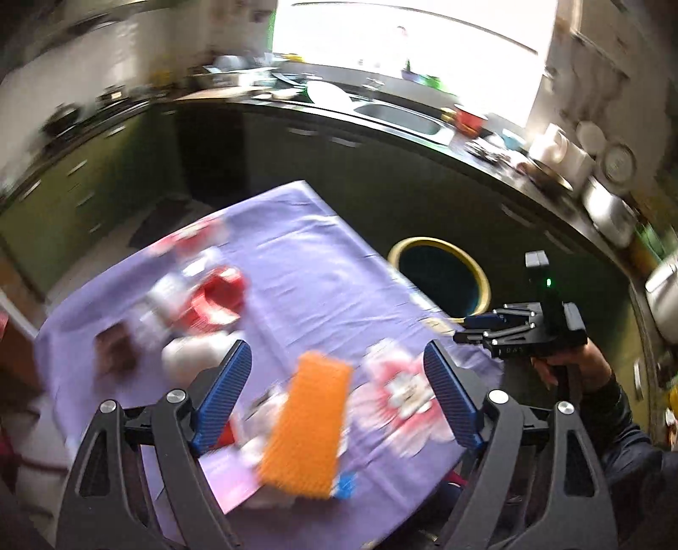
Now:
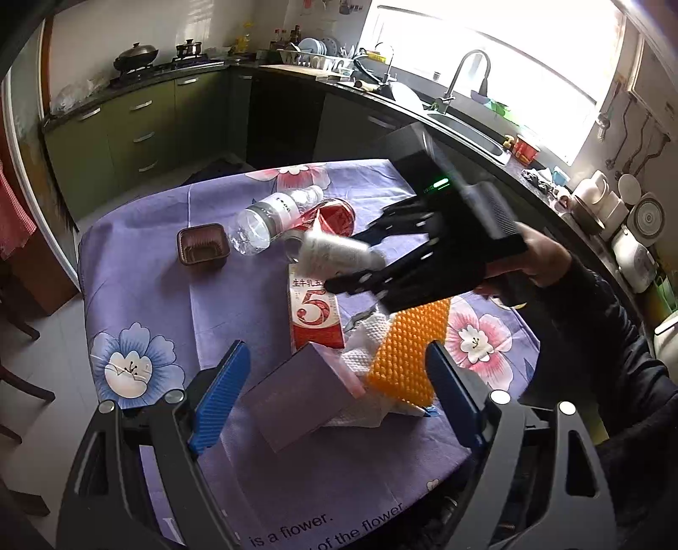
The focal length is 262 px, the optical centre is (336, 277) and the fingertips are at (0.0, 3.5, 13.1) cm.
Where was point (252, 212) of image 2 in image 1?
[142, 309]
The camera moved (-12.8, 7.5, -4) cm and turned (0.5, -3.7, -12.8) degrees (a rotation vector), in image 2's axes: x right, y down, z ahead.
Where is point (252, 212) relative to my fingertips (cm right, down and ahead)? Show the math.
In image 1: (142, 309)
Lens distortion: too large to triangulate
Depth ~ 32.4 cm
Right of the camera ~ -11.1 cm
Down from the camera ~ -8.5 cm
From the fingertips = (right, down, depth) - fingertips = (-11.1, -8.5, 32.4) - (0.0, 3.5, 13.1) = (-11.1, -12.0, 19.3) cm
Between the fingers? no
